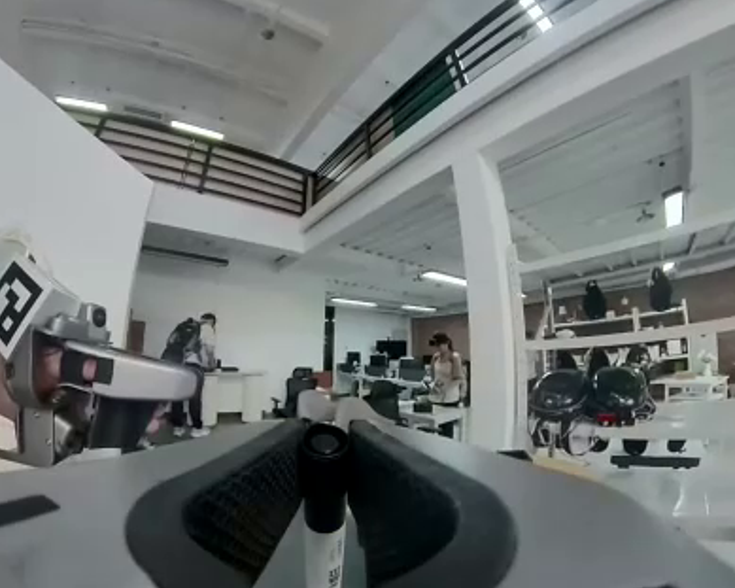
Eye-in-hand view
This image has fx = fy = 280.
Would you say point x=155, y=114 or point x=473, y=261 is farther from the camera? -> Point x=155, y=114.
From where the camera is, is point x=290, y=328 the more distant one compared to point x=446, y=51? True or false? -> True.
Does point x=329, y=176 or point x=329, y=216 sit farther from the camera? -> Point x=329, y=176.
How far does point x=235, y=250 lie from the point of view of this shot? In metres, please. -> 4.08 m.
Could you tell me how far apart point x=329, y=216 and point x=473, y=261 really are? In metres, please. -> 1.97 m.
